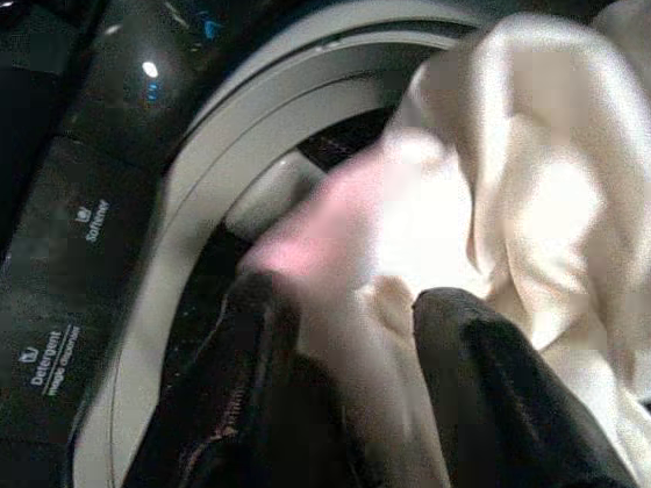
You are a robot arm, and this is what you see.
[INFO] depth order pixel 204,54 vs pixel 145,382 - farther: Pixel 145,382
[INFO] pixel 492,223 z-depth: 13 cm
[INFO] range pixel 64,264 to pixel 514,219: 28 cm
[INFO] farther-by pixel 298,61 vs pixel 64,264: 6 cm
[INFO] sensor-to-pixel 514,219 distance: 13 cm
